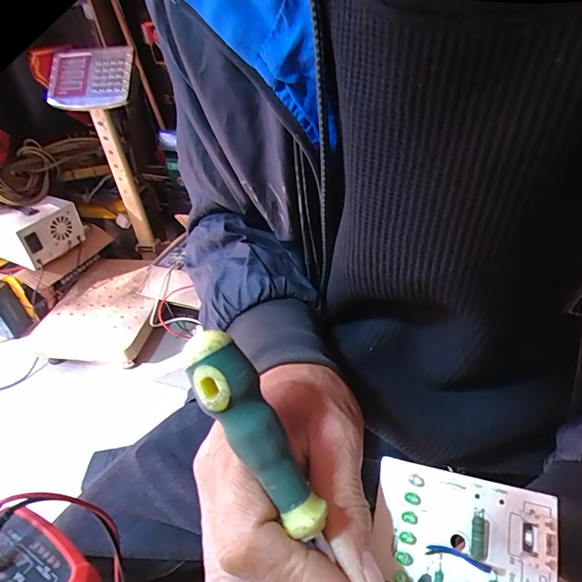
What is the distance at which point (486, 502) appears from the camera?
0.18 m

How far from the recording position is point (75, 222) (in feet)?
4.32

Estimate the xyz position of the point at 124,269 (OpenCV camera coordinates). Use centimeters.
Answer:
(-54.3, -7.0, 135.8)

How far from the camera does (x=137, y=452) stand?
491 millimetres

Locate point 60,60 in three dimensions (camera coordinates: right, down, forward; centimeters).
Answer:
(-61.0, -61.0, 110.4)

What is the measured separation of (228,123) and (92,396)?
1052 mm

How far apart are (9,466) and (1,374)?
0.789 feet

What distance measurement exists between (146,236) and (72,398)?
0.57m

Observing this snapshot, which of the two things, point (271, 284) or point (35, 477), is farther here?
point (35, 477)

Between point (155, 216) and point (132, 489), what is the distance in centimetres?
120.0

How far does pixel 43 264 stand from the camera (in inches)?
48.65

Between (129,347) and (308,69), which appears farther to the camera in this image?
(129,347)

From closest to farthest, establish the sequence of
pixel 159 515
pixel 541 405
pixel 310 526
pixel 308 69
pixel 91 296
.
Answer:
pixel 310 526 < pixel 308 69 < pixel 541 405 < pixel 159 515 < pixel 91 296

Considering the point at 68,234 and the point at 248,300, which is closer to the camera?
the point at 248,300

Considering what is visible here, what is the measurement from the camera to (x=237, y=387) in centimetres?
15.3

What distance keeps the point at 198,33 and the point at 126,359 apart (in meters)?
1.01

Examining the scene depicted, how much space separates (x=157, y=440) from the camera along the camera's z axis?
490 mm

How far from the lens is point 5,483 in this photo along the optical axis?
40.78 inches

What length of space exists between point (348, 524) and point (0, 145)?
1.62 meters

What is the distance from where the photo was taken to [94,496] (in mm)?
488

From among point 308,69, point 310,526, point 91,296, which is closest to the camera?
point 310,526

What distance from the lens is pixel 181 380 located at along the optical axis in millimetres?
1123

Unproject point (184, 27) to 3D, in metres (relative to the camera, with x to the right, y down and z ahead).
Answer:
(-0.061, -0.152, 0.241)
